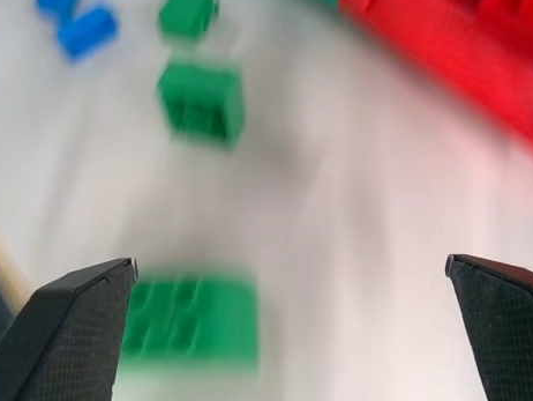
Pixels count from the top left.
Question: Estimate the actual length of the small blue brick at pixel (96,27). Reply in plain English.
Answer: Tip to tip, the small blue brick at pixel (96,27) measures about 3.2 cm.

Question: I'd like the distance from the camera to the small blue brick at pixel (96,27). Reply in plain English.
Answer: From the viewpoint of this photo, the small blue brick at pixel (96,27) is 24.0 cm away.

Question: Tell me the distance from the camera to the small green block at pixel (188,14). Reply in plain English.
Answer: Along the camera's viewing axis, the small green block at pixel (188,14) is 24.0 cm out.

